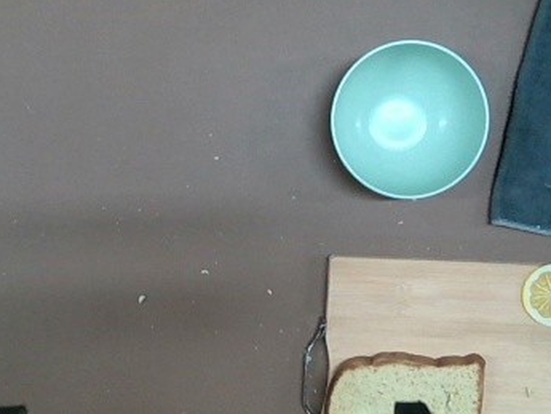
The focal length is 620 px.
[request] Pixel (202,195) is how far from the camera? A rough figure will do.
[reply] Approx. 57 cm.
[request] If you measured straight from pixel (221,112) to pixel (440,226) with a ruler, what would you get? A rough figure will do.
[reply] Approx. 23 cm.
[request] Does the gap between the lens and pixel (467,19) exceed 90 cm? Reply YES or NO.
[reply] NO.
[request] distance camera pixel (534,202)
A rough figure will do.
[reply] Approx. 57 cm.
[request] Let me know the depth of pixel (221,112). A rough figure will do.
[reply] Approx. 57 cm.
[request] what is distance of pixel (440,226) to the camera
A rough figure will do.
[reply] Approx. 58 cm.
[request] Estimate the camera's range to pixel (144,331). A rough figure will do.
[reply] Approx. 59 cm.
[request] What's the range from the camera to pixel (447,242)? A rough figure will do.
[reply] Approx. 58 cm.
